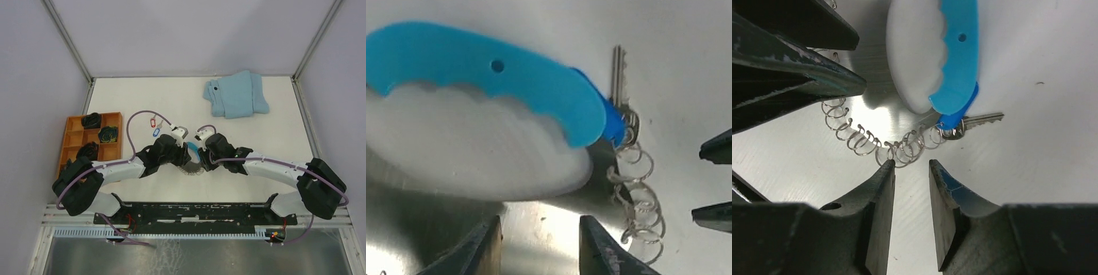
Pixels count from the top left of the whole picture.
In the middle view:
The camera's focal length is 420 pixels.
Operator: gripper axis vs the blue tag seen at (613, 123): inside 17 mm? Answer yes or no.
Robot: no
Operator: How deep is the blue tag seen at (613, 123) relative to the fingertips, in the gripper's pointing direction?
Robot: Estimated 0.070 m.
